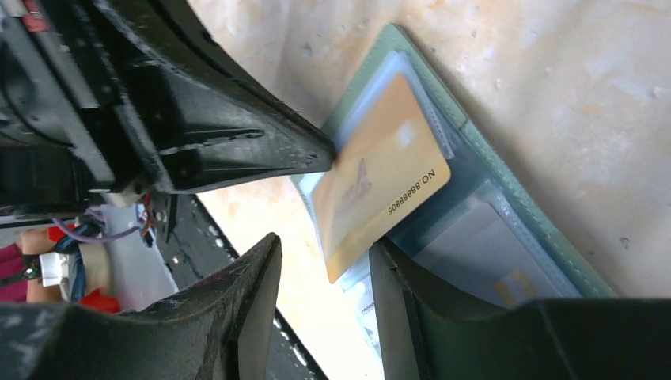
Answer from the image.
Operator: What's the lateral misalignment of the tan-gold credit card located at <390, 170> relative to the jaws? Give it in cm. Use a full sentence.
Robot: In the left-right direction, the tan-gold credit card located at <390, 170> is displaced from the claw by 2.5 cm right.
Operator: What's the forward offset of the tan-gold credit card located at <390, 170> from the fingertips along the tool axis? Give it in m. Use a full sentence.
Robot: The tan-gold credit card located at <390, 170> lies ahead of the gripper tips, along the gripper axis, by 0.011 m.
